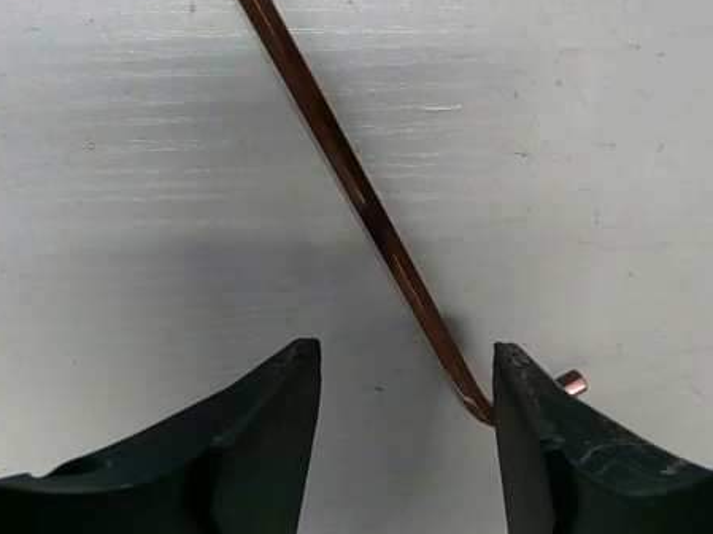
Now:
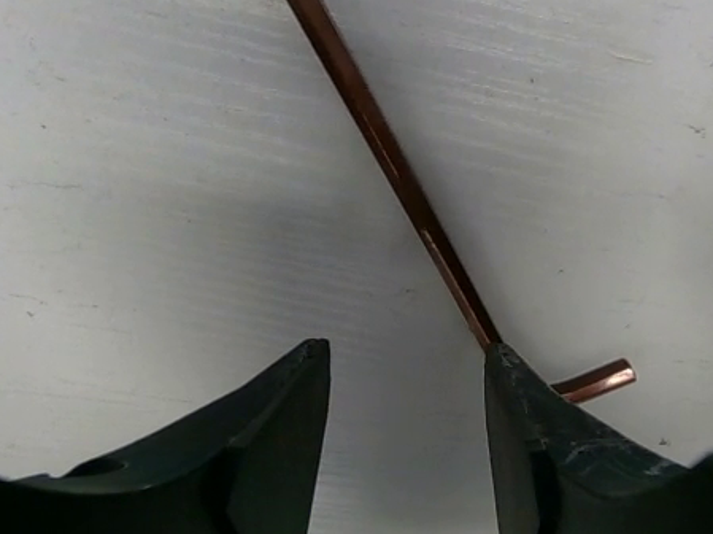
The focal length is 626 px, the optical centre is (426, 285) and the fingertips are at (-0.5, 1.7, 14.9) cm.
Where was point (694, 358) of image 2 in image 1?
[599, 354]
